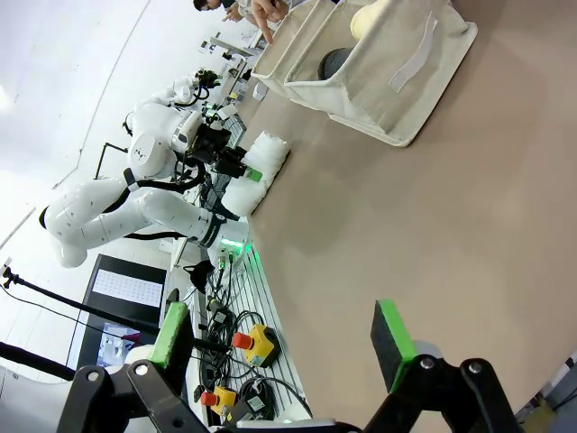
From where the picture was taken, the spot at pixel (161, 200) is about 98.1 cm away.
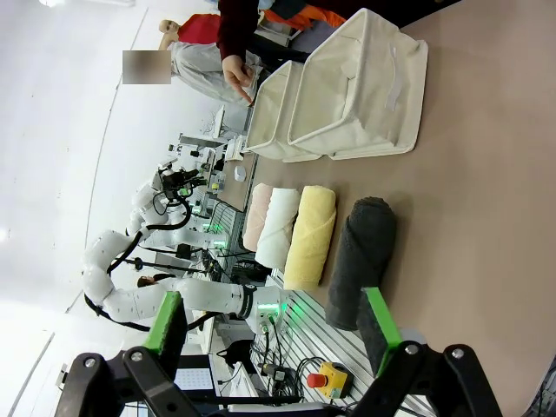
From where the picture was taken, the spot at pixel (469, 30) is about 36.8 cm away.
